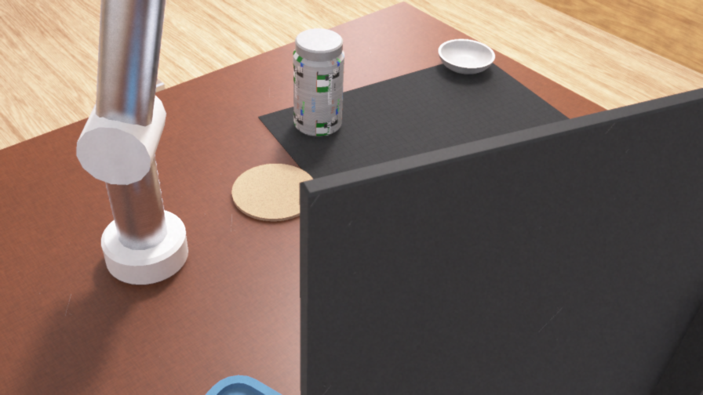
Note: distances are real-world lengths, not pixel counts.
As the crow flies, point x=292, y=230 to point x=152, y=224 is 16.0 centimeters.
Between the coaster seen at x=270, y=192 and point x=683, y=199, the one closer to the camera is point x=683, y=199.
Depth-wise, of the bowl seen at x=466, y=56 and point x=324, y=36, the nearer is point x=324, y=36.
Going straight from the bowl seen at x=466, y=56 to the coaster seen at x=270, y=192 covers 42.3 centimeters.
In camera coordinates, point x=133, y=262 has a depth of 70.7 centimeters.
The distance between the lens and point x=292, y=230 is 79.9 centimeters.
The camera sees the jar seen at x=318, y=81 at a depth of 86.8 centimeters.
